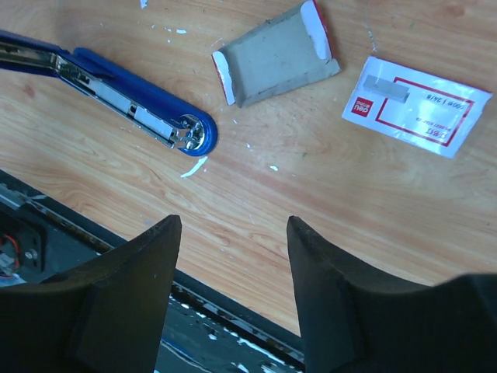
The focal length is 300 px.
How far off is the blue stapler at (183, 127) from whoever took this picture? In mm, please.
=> Maybe 225 mm.
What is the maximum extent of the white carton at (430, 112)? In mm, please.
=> Probably 66 mm.
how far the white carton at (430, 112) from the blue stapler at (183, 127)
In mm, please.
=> Roughly 161 mm.
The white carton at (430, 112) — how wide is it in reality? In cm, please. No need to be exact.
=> It measures about 4 cm.
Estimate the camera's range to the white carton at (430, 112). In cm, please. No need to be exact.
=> 17 cm.
